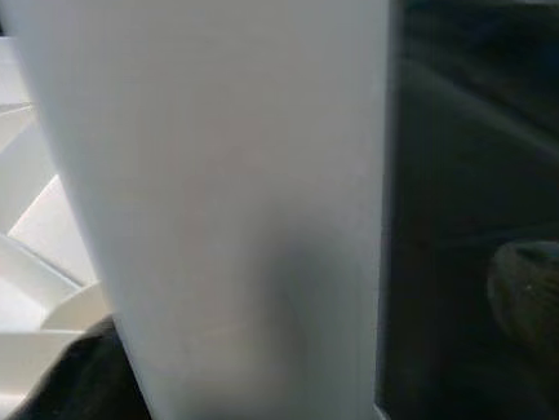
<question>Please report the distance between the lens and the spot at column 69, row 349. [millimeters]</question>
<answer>75 mm</answer>
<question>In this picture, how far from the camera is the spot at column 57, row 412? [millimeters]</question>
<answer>63 mm</answer>
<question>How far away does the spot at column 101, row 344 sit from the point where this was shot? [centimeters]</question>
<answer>7.2 cm</answer>
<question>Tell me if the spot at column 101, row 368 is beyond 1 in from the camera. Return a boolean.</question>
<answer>True</answer>
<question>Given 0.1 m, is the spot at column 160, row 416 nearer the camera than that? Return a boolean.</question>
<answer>True</answer>
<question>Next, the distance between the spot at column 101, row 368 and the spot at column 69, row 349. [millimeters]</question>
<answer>9 mm</answer>
